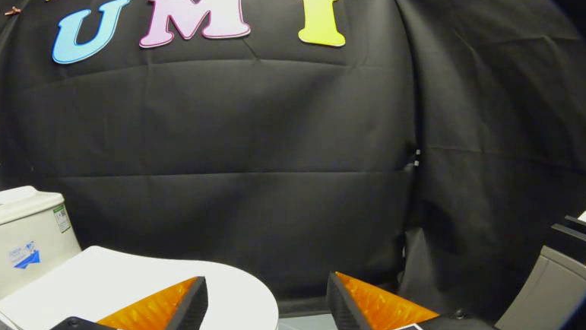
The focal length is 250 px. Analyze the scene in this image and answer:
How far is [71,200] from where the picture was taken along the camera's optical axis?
0.545 metres

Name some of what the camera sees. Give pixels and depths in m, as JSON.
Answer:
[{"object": "toilet lid", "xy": [132, 289], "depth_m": 0.292}]

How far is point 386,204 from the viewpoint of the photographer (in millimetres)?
851

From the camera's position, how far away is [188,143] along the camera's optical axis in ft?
2.153

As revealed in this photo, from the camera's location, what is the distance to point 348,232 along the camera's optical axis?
81.5 cm

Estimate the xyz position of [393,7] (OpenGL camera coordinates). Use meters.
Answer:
(0.463, 0.794, -0.812)

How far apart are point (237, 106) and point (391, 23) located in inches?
30.00

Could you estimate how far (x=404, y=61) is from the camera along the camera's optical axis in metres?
0.842

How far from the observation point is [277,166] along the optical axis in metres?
0.731

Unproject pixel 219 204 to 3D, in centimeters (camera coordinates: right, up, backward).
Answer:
(-21.2, -13.0, -69.0)

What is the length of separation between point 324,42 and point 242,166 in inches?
21.36

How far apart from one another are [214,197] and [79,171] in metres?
0.451

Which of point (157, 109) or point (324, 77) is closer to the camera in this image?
point (157, 109)

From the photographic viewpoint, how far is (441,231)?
0.740 m

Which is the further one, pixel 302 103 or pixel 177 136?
pixel 302 103

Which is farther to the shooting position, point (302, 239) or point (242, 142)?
point (302, 239)

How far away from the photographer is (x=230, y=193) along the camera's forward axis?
69.8 centimetres

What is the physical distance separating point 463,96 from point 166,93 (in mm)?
938
